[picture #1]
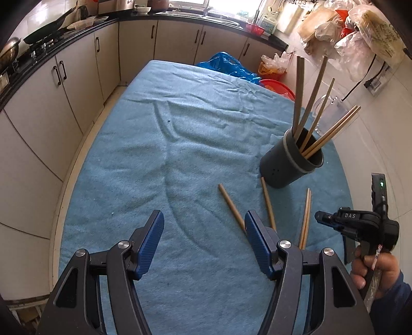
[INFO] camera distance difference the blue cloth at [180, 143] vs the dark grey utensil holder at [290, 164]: 5.2 cm
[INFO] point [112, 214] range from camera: 18.8 cm
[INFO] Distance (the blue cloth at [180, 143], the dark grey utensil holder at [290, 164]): 18.7 cm
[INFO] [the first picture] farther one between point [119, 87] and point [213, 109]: point [119, 87]
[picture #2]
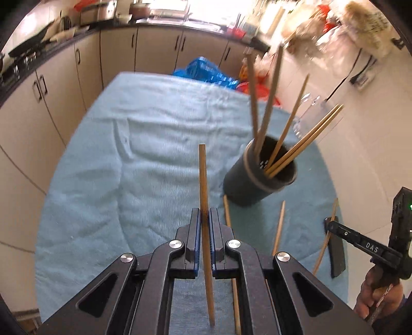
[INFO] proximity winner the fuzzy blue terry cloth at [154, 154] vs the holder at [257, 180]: the holder
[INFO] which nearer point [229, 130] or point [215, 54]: point [229, 130]
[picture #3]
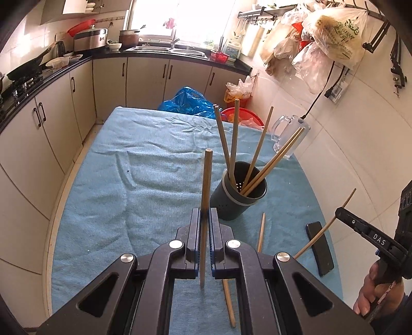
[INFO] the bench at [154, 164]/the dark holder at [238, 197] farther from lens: the bench
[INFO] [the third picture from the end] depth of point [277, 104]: 44.7 cm
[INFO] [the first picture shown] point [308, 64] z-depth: 70.5 cm
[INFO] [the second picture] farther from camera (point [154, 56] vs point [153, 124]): point [154, 56]
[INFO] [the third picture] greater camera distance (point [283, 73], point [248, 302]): point [283, 73]
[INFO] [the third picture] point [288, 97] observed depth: 76.4 cm
